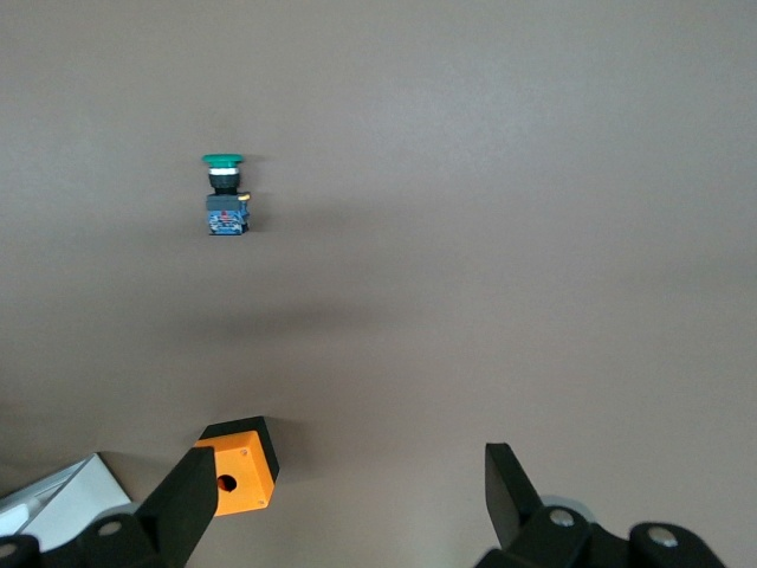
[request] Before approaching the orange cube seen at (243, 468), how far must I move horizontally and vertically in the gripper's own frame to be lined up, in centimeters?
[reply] left by 13.5 cm, then down by 17.2 cm
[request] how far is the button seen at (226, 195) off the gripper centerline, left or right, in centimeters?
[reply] left by 13.9 cm
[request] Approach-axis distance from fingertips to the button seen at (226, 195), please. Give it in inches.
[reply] about 12.0 in
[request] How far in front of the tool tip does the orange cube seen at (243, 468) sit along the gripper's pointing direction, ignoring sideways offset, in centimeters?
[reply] about 30.8 cm
